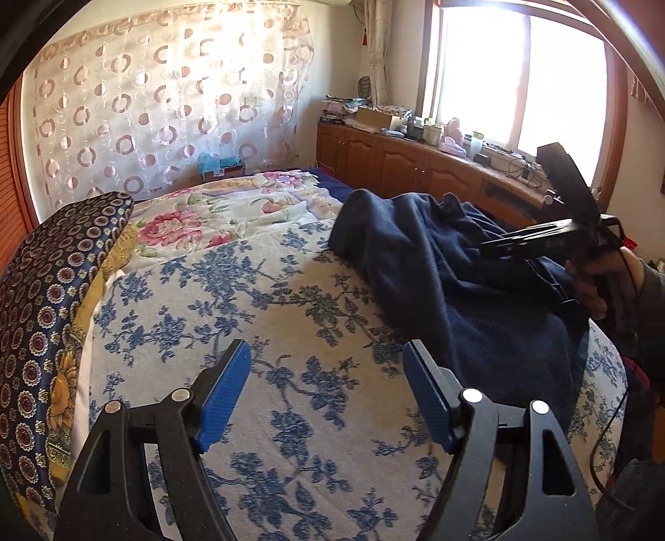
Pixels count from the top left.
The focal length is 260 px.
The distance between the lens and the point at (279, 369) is 16.7 cm.
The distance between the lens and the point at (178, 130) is 130.4 cm.
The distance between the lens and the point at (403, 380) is 16.6 cm.
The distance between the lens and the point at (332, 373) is 16.8 cm.
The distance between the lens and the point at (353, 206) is 26.4 cm.
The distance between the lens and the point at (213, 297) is 21.3 cm.
